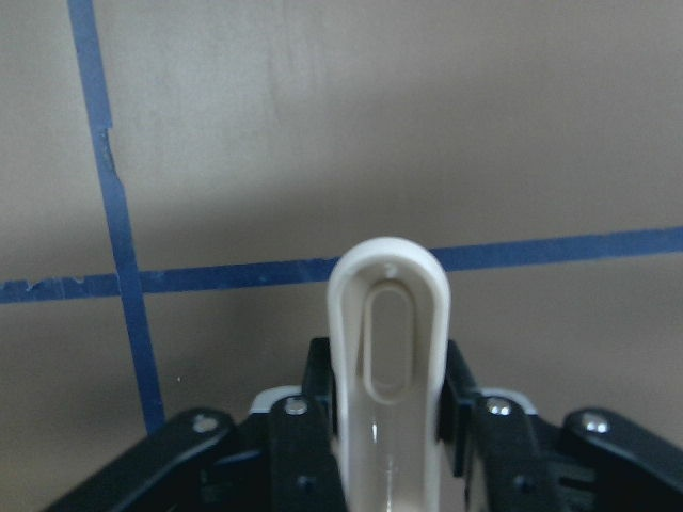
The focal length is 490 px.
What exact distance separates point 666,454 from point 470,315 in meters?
0.106

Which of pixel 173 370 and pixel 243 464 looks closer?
pixel 243 464

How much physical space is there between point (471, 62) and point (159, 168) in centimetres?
13.2

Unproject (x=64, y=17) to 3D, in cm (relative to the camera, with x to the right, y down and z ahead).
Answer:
(-11.5, -9.7, 20.1)

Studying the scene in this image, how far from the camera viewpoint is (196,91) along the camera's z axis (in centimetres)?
20.0

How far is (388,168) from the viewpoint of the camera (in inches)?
7.72

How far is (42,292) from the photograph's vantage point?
0.711 ft

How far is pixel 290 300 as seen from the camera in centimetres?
20.6

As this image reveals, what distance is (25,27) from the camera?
0.203 meters

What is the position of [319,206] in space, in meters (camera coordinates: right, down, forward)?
(-0.011, -0.020, 0.201)

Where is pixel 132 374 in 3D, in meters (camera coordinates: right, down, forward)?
(-0.093, 0.053, 0.216)

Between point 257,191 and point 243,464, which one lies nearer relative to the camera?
point 243,464

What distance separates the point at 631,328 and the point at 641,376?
0.020 metres

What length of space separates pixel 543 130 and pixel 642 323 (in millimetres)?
85

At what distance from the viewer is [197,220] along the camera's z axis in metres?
0.206

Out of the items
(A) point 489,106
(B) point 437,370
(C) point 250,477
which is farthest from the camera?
(A) point 489,106

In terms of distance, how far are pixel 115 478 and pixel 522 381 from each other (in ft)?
0.525

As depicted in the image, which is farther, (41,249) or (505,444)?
(41,249)

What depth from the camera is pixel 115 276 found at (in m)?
0.213

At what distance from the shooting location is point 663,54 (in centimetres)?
18.3

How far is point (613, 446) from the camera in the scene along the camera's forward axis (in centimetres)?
9.8

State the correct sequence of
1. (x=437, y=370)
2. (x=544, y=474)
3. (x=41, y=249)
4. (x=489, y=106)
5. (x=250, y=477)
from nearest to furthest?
(x=544, y=474), (x=250, y=477), (x=437, y=370), (x=489, y=106), (x=41, y=249)

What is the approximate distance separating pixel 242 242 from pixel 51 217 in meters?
0.084
